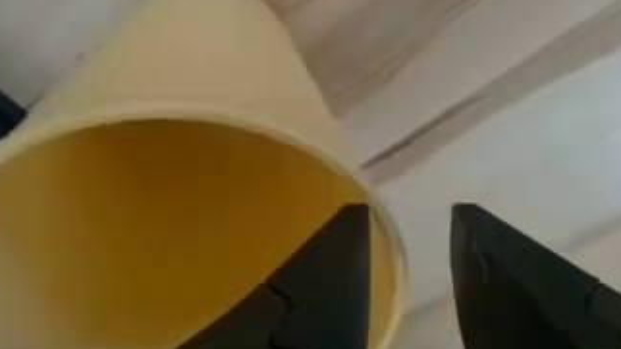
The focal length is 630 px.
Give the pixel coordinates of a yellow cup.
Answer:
(153,141)

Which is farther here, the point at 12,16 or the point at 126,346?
the point at 12,16

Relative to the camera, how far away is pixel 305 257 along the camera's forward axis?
0.084 m

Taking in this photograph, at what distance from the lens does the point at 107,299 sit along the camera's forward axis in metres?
0.132

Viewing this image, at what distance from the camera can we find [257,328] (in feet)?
0.215

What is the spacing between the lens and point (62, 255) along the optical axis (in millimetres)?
130

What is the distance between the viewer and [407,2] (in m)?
0.185

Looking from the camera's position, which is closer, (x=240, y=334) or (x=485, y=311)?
(x=240, y=334)

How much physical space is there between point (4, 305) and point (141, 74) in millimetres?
48

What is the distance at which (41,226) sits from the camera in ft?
0.420

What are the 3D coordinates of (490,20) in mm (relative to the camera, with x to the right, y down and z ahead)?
(56, -48, 187)

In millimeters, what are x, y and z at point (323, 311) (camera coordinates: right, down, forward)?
(2, 15, 69)

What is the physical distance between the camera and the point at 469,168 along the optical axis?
8.71 inches

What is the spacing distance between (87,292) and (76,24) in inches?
3.92

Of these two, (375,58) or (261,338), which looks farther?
(375,58)

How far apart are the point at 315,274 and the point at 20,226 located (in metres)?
0.069

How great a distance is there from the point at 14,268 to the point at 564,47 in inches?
6.40

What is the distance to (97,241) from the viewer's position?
0.141 m
